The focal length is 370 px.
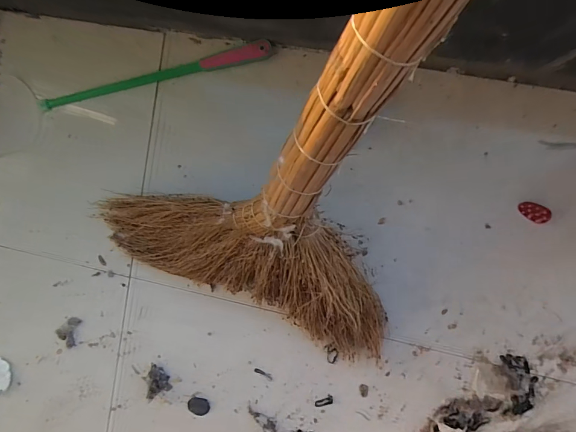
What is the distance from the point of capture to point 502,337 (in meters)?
0.498

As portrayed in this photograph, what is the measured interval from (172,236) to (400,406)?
0.395 m

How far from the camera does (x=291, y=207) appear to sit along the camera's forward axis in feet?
0.990

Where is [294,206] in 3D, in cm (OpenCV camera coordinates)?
(0.5, -0.8, 29.9)

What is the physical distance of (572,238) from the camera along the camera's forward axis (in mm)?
480

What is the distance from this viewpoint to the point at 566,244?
0.482m

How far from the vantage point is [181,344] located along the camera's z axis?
55.0cm

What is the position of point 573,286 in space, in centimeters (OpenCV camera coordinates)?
(36.7, 9.1, 48.5)

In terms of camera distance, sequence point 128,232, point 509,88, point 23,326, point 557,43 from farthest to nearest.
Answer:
1. point 23,326
2. point 128,232
3. point 509,88
4. point 557,43

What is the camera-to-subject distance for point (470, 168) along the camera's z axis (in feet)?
1.597

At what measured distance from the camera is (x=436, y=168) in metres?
0.490

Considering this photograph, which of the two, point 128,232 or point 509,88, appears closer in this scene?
point 509,88

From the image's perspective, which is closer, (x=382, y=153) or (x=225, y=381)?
(x=382, y=153)

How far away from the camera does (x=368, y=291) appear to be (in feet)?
1.495

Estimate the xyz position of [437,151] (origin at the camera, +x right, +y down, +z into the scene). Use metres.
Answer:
(0.195, -0.085, 0.487)

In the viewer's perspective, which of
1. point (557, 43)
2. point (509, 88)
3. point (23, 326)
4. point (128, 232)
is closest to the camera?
point (557, 43)

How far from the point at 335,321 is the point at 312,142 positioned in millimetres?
297

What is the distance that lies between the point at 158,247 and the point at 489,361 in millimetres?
470

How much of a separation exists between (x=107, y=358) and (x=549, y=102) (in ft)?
2.338

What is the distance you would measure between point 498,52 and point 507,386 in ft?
1.381

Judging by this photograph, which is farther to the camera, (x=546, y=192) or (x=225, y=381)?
(x=225, y=381)

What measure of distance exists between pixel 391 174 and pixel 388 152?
30 mm

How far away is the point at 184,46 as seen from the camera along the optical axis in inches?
19.83
